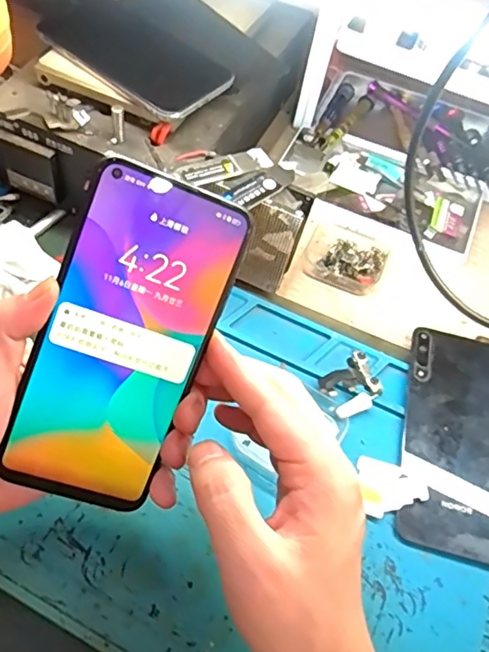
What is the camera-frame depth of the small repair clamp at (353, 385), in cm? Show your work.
Edge pixels: (346, 361), (372, 405)
Physical span across the line of sight ≈ 3.6 cm
Span in pixels = √((372 − 346)² + (405 − 361)²) = 51 px
Focal length ≈ 550 px
Depth = focal length × physical span ÷ span in pixels = 550 × 3.6 ÷ 51 = 38.8 cm
